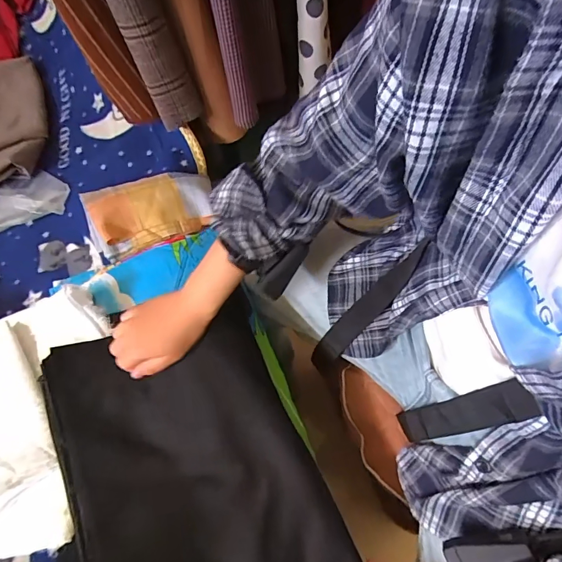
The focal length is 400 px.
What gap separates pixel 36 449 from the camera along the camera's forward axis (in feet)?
1.435

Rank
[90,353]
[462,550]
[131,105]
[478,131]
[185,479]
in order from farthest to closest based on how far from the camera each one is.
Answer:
[131,105] → [90,353] → [185,479] → [462,550] → [478,131]

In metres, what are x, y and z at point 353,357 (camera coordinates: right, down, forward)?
(0.091, 0.096, 0.505)

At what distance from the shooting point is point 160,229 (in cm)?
57.9

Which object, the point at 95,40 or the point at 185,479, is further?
the point at 95,40

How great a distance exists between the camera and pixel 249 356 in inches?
18.65

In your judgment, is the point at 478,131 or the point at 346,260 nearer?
the point at 478,131

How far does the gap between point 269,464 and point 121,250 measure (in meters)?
0.350

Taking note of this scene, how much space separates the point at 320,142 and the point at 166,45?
34.3 centimetres

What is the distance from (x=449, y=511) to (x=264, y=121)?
84.6 cm

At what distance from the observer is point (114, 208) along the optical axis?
571mm

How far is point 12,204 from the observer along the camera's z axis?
636 mm

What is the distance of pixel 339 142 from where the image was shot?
318 millimetres

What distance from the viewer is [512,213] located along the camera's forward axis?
22.8 cm

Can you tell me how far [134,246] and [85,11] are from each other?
0.283 m

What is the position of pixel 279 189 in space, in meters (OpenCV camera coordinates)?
(-0.001, -0.082, 0.362)

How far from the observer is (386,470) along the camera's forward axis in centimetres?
51.6

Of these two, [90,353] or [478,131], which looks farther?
[90,353]

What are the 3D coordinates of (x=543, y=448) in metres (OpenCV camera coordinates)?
(0.204, 0.131, 0.314)

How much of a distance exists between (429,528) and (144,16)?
66.8 cm

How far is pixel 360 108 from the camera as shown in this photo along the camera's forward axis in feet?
0.940

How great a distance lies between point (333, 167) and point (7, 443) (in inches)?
17.63

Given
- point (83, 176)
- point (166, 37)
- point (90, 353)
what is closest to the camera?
point (90, 353)
